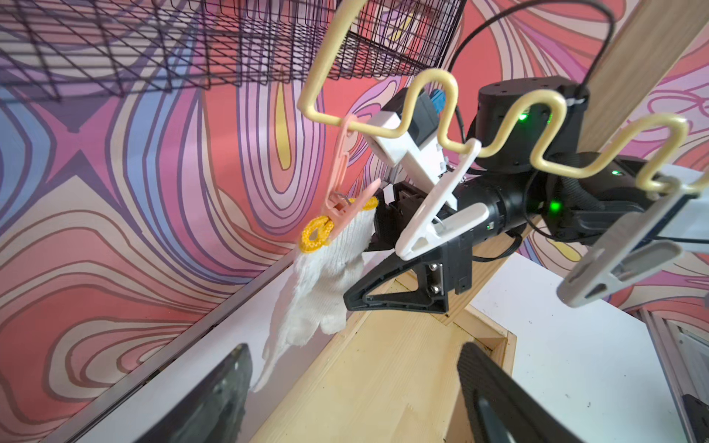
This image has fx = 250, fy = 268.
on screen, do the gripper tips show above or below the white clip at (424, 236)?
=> Below
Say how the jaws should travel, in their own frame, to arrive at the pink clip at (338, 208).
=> Left by 0.012 m; up by 0.019 m; forward by 0.086 m
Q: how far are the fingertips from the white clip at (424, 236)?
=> 0.098 m
